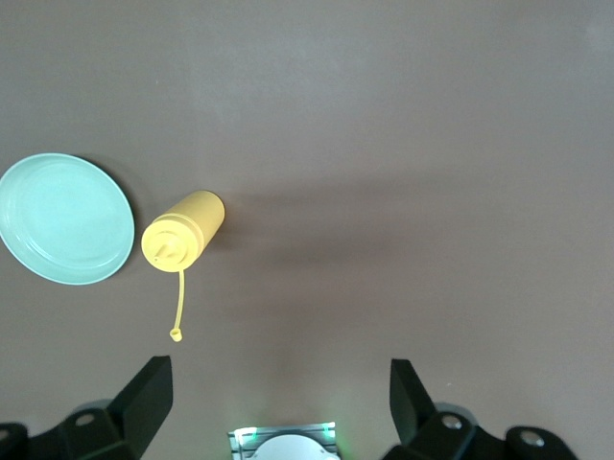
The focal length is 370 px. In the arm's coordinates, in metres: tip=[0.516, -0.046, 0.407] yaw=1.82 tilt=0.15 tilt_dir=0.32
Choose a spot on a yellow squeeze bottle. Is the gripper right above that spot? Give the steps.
Yellow squeeze bottle: at (176, 239)
Going straight down, the gripper lands at: (295, 199)
Offset right in the picture ≈ -0.128 m
Offset up in the picture ≈ -0.011 m
Picture right, in the arm's axes = (cos(yaw), sin(yaw)) = (cos(1.82), sin(1.82)) = (-0.247, 0.969)
Picture up, in the arm's axes = (-sin(yaw), cos(yaw)) = (-0.969, -0.247)
Move = offset right × picture right + offset up × picture up = -0.128 × (-0.247, 0.969) + (-0.011) × (-0.969, -0.247) = (0.042, -0.121) m
Target = tip + move = (0.516, -0.046) + (0.042, -0.121) = (0.558, -0.167) m
Distance to move = √(0.042² + (-0.121)²) = 0.128 m
Lined up (within 0.02 m)? 0.128 ≥ 0.02, so no
